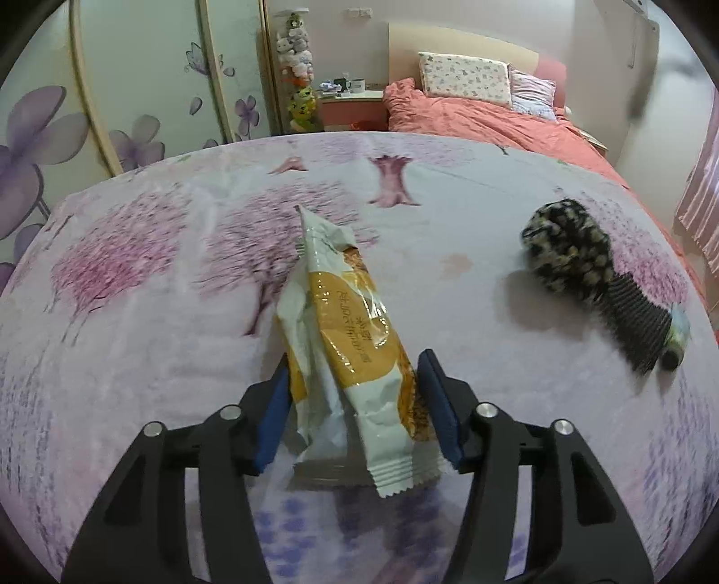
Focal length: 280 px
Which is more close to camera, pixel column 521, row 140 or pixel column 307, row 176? Pixel column 307, row 176
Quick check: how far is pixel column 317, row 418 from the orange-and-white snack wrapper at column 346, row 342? 1.2 inches
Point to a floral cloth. column 135, row 337
